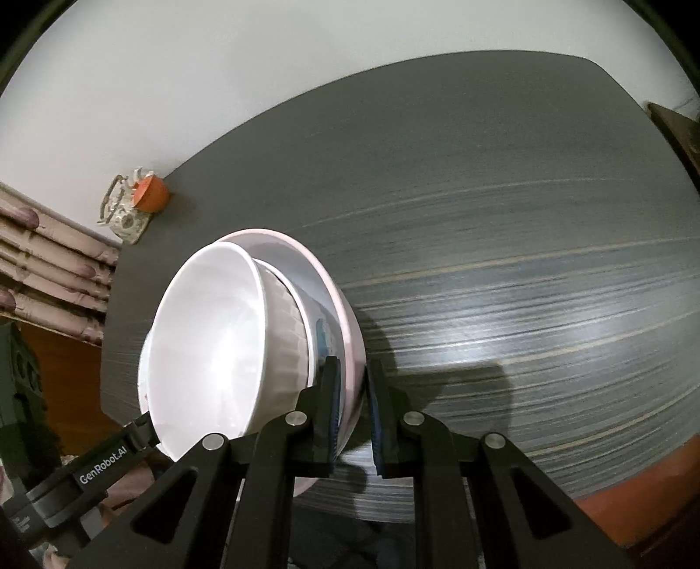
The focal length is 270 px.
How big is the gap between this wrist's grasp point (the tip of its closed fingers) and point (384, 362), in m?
0.064

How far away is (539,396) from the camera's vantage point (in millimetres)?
136

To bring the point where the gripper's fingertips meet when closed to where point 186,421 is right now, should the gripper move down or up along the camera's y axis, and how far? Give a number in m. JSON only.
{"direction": "down", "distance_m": 0.035}

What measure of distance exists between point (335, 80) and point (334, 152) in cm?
18.7

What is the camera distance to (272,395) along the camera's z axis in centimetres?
9.3

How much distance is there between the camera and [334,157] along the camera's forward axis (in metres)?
0.267

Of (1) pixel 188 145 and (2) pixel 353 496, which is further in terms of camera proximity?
(1) pixel 188 145

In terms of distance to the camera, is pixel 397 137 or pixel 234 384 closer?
pixel 234 384

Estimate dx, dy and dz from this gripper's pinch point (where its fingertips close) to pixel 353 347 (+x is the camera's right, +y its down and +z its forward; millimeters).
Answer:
(1, -15, -20)

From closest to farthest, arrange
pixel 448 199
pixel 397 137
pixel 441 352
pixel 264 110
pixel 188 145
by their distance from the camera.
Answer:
pixel 441 352 → pixel 448 199 → pixel 397 137 → pixel 264 110 → pixel 188 145

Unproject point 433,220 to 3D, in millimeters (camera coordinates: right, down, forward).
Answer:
(68, -59, 202)

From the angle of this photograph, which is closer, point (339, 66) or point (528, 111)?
point (528, 111)

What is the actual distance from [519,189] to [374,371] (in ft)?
0.619

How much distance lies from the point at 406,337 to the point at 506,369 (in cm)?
7.4

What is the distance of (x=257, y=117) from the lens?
380 millimetres

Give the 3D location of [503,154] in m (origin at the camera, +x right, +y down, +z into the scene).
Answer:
(0.139, -0.126, 0.190)

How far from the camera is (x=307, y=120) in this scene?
1.024 feet

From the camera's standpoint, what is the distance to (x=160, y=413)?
113mm

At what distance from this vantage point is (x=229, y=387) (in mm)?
146

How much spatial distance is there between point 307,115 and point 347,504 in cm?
44.5

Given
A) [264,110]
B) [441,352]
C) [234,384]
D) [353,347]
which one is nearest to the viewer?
[353,347]

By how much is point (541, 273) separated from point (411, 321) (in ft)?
0.336

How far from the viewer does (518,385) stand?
145mm

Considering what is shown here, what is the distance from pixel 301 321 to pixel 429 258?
12.0 centimetres

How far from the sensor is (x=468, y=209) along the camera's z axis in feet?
0.630

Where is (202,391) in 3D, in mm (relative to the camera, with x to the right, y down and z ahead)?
(-88, 59, 140)

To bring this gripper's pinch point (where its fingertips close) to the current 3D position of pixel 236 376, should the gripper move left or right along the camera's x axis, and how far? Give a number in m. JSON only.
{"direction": "left", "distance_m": 0.068}
